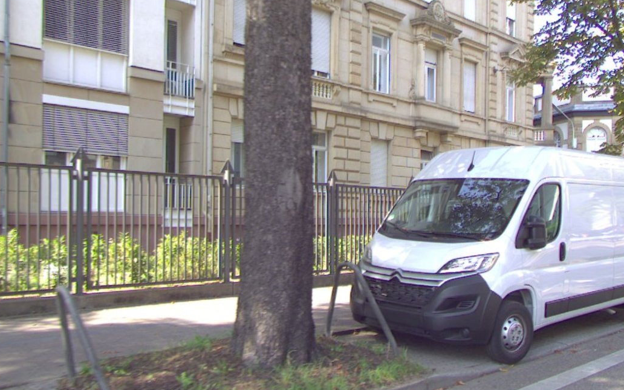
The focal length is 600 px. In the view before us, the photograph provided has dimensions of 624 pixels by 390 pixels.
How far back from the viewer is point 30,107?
44.5ft

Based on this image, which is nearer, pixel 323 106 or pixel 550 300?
pixel 550 300

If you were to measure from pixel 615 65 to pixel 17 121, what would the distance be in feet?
43.4

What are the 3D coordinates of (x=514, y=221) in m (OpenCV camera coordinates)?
(2.23, 0.28, 6.64)

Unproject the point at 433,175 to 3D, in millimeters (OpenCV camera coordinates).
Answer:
(1612, -251, 8029)

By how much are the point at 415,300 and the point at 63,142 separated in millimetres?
10609

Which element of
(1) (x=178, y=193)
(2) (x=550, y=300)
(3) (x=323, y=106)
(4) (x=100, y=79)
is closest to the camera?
(2) (x=550, y=300)

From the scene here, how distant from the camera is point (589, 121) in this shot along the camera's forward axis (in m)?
38.3

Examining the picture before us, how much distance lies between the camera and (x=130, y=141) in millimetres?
15246

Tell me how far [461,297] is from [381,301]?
35.9 inches

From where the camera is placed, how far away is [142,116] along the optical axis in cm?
1545

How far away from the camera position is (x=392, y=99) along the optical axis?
73.3ft

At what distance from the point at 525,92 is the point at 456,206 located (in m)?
22.5

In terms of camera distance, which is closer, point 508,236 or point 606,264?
point 508,236

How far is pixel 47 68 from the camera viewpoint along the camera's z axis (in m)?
14.0

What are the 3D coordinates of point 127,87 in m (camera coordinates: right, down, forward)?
(-4.67, -2.61, 15.26)

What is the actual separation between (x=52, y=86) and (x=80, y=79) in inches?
32.4

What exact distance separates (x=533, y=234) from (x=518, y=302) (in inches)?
29.2

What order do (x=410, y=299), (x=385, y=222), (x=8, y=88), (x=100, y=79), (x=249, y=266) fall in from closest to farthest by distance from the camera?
(x=249, y=266), (x=410, y=299), (x=385, y=222), (x=8, y=88), (x=100, y=79)

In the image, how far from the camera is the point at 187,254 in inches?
391

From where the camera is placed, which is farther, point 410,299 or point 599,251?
point 599,251

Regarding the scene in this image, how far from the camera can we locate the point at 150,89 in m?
15.6

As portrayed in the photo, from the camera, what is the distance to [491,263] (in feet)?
20.9
